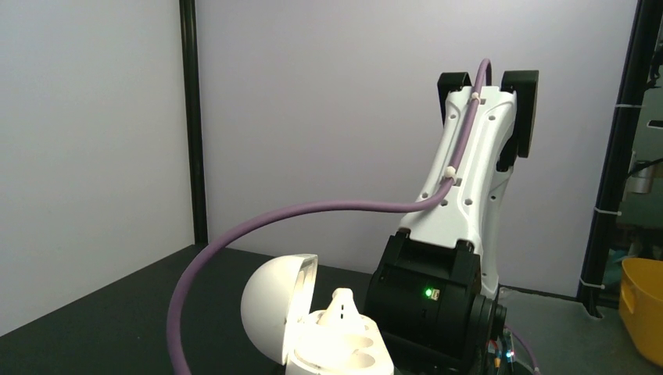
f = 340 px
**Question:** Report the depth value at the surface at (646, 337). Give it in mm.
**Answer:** Its depth is about 548 mm.

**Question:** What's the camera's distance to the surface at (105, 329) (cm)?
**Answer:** I'd estimate 60.4 cm.

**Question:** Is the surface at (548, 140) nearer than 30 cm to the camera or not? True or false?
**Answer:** false

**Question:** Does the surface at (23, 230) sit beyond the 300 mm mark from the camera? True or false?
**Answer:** true

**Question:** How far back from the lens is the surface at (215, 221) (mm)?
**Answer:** It's roughly 1037 mm from the lens.

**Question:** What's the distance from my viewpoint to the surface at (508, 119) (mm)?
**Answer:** Roughly 311 mm from the viewpoint.

